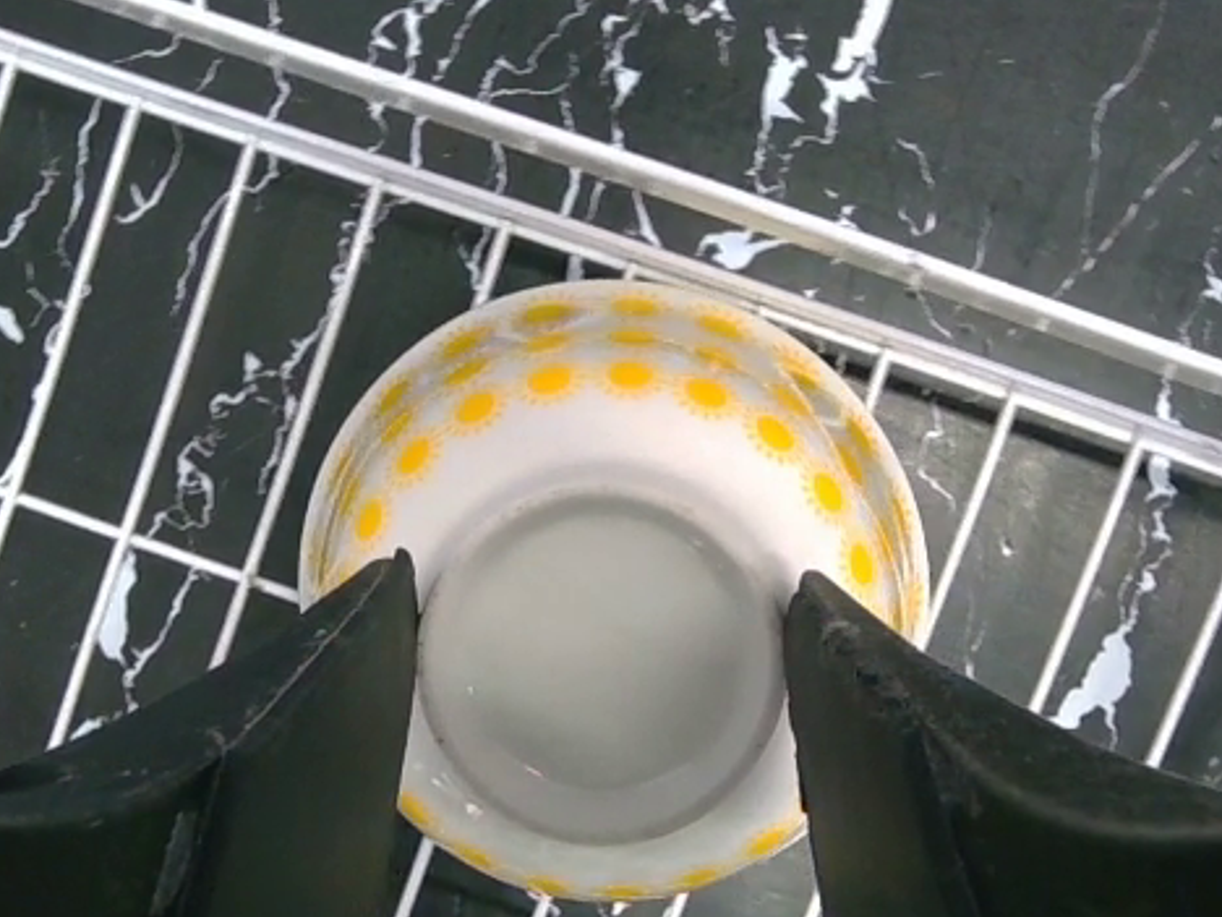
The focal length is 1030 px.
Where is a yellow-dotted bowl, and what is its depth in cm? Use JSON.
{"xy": [612, 471], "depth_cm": 14.7}
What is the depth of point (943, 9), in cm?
23.8
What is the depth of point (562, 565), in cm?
14.6
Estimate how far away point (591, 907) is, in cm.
25.3
